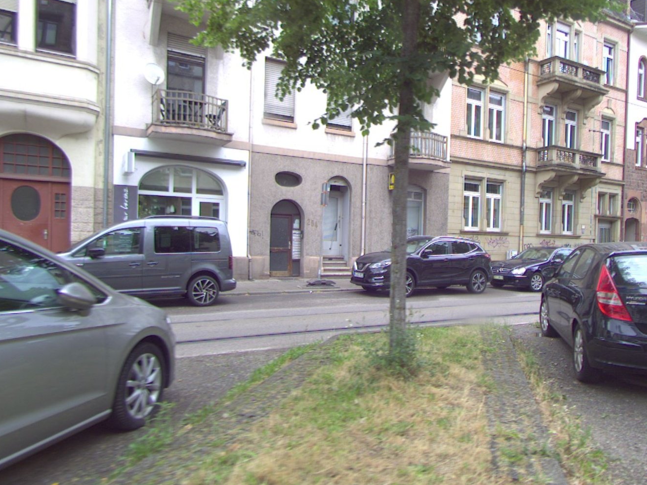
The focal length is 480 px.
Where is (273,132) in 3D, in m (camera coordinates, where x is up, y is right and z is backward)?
(3.41, -1.58, -15.60)

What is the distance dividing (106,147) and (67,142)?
94 centimetres

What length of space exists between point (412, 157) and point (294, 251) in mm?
5137

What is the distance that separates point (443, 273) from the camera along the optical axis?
1313 centimetres

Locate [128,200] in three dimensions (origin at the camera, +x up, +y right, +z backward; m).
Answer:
(1.10, -5.31, -13.46)

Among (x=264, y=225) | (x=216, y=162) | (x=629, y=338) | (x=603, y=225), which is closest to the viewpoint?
(x=629, y=338)

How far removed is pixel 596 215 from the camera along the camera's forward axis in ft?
78.4

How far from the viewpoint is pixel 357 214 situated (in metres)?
17.0

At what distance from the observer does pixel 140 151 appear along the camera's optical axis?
13577 mm

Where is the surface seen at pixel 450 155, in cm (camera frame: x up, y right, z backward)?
(332, 507, -1889)

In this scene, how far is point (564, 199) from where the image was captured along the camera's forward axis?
2239 cm

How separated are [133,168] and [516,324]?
34.9 ft

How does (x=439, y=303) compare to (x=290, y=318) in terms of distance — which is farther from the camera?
(x=439, y=303)

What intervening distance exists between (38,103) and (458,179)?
1429 cm

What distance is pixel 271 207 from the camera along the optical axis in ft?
52.4

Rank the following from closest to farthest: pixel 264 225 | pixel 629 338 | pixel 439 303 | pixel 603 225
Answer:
pixel 629 338 < pixel 439 303 < pixel 264 225 < pixel 603 225

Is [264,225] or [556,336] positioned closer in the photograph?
[556,336]

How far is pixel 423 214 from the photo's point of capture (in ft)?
59.8

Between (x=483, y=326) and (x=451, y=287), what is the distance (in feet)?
23.4

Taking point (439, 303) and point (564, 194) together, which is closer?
point (439, 303)

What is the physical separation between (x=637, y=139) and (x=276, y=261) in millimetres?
21670

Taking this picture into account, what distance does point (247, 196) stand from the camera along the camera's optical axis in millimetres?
15154

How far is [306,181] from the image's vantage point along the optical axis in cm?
1614
